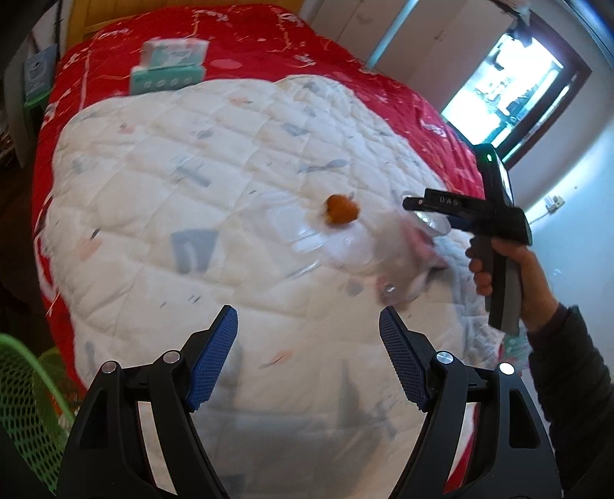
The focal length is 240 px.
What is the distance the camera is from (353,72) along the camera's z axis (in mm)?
972

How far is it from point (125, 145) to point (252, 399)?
29.7 centimetres

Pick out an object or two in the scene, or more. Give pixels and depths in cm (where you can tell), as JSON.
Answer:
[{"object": "green mesh basket", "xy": [23, 388]}, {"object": "orange scrap", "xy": [342, 209], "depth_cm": 27.4}, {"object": "red bedspread", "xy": [269, 46], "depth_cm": 78.5}]

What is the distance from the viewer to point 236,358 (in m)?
0.15

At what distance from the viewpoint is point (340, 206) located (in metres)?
0.27

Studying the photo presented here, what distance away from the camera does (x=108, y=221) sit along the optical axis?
150mm

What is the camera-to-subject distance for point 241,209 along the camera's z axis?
228 millimetres

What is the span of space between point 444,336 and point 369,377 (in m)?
0.13

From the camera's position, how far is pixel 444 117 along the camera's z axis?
4.983 ft

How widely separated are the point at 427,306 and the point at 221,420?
248 millimetres

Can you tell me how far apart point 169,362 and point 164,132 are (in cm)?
29.2

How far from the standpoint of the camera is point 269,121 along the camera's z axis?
0.35 metres

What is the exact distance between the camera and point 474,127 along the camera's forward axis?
1731 mm

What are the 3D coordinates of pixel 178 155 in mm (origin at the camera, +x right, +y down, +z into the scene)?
(-151, -107, 229)

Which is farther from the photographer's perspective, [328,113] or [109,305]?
[328,113]

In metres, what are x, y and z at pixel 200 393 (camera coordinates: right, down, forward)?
(-0.037, 0.050, 0.064)

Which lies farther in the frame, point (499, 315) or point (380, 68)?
point (380, 68)
